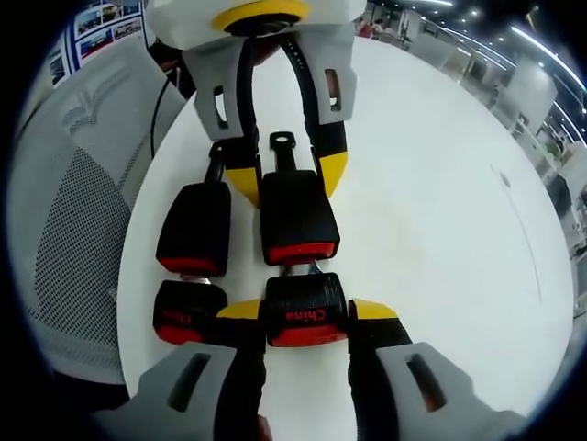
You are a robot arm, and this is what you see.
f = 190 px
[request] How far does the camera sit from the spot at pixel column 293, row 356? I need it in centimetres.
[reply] 11.2 centimetres.
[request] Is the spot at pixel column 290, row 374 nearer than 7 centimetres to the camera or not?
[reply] No.
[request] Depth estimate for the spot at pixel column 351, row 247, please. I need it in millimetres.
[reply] 159 millimetres.
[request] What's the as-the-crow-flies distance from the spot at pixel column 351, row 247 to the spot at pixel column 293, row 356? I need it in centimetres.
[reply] 9.9 centimetres.
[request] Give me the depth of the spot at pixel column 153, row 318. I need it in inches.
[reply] 3.6 inches.
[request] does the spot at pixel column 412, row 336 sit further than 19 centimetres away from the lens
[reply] No.
